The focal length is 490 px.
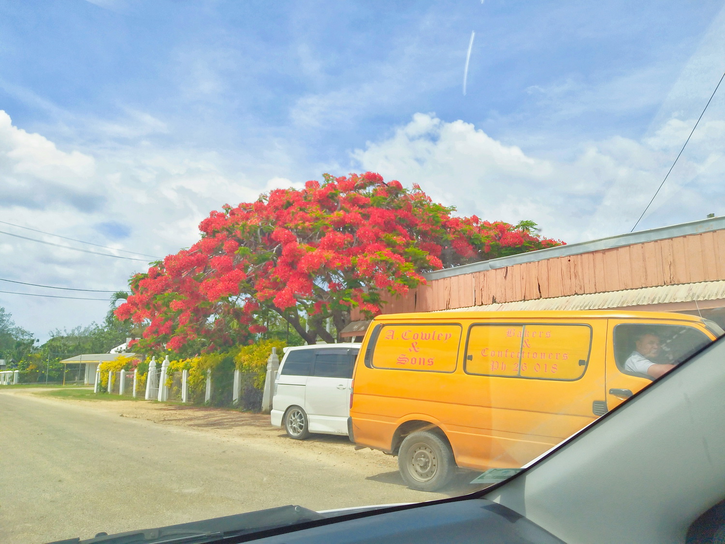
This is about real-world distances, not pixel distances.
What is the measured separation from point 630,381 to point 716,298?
382mm

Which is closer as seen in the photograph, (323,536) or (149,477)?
(323,536)

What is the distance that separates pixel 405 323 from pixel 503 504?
8.73 ft

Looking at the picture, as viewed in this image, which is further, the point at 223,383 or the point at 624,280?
the point at 223,383

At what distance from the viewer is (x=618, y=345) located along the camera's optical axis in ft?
5.70

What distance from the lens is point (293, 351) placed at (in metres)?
9.66

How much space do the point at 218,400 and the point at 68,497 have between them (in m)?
5.83

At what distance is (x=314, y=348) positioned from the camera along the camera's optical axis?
9430mm

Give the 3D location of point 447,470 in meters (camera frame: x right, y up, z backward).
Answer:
(0.37, -0.87, -2.17)

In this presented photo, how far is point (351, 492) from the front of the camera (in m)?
2.21

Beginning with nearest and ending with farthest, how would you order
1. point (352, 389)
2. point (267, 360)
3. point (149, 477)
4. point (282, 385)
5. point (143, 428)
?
point (149, 477) < point (143, 428) < point (352, 389) < point (282, 385) < point (267, 360)

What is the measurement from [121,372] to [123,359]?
15.5 feet

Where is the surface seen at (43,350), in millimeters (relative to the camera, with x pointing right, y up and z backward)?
(-1501, -368, -2326)

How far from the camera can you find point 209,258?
1039cm

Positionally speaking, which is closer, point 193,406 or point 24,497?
point 24,497

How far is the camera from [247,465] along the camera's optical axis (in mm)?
2238

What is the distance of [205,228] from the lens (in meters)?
5.12

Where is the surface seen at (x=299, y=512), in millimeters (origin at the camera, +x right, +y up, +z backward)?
(-194, -739, -1522)

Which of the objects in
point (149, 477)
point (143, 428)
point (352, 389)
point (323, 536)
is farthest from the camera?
point (352, 389)

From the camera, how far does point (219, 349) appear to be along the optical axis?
531 inches

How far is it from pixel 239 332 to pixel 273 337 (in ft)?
5.07

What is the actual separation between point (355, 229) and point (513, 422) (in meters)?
8.95

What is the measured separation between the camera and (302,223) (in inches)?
438
